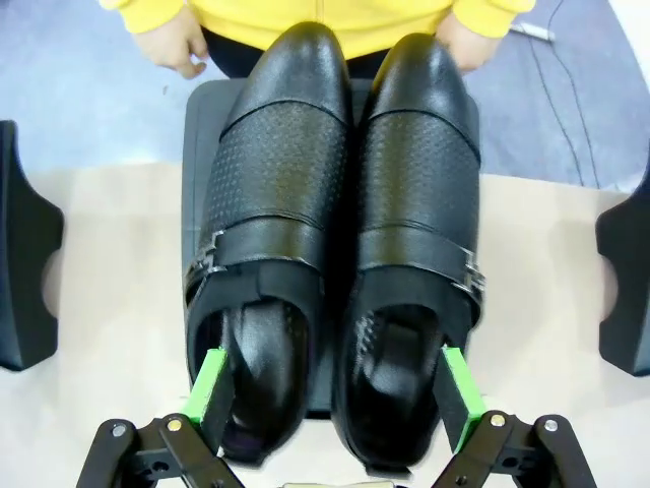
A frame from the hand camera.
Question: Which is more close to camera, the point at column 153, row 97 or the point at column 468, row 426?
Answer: the point at column 468, row 426

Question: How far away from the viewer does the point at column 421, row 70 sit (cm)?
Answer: 19.4 centimeters

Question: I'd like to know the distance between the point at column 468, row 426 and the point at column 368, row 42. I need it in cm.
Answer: 39.1 centimeters

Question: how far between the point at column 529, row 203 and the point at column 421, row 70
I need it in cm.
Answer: 22.2 centimeters

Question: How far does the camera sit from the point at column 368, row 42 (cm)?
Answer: 36.4 centimeters

